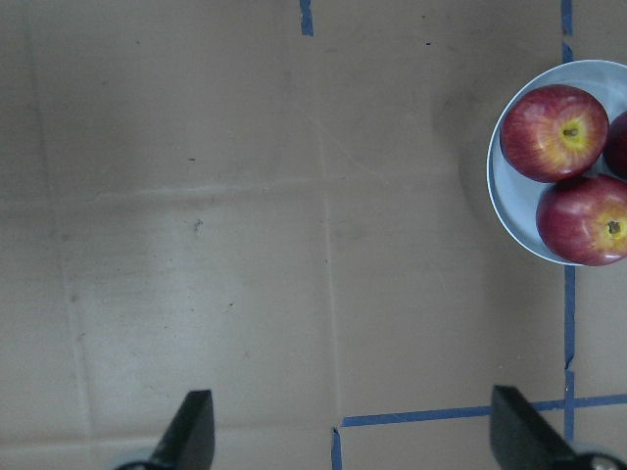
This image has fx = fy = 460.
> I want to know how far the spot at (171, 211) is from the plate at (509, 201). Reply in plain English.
Roughly 31.3 cm.
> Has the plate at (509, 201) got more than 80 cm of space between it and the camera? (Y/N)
N
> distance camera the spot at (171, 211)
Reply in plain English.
Around 42.5 cm.
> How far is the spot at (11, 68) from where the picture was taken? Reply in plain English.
It's roughly 40.6 cm from the lens.
